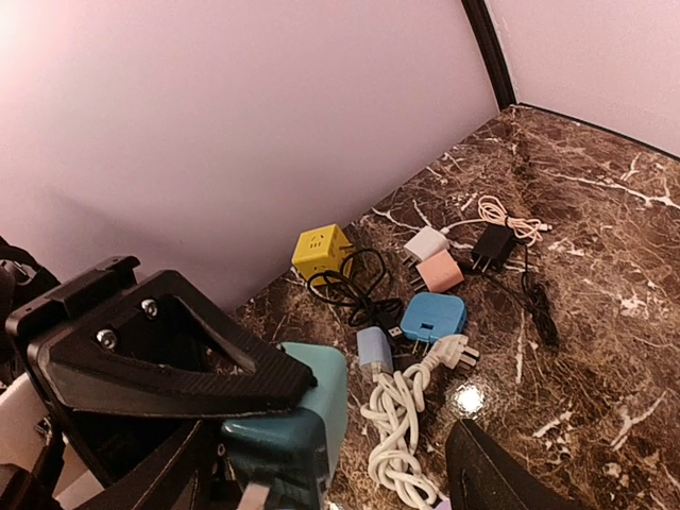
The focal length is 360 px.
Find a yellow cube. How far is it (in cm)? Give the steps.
Pixel: (322, 249)
Endpoints: (292, 259), (349, 243)
Size in the image = √((349 − 292)² + (259 − 243)²) = 59 px
Real size ≈ 8.4 cm
Depth = focal length × real size ÷ size in the image = 360 × 8.4 ÷ 59 = 51.3 cm
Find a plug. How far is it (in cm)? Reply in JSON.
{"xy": [494, 244], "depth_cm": 38.0}
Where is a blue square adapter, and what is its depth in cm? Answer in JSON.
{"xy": [432, 316], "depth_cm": 37.5}
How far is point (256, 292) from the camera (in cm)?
63.4
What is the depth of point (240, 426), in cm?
8.5
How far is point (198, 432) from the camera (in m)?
0.084
